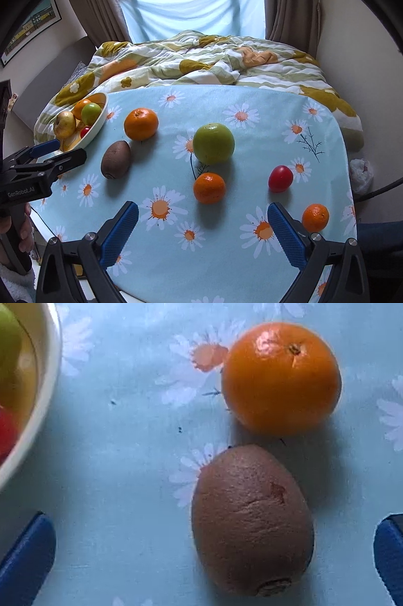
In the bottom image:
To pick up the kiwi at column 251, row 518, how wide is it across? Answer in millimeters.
roughly 49 mm
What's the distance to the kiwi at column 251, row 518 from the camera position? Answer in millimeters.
roughly 159 mm
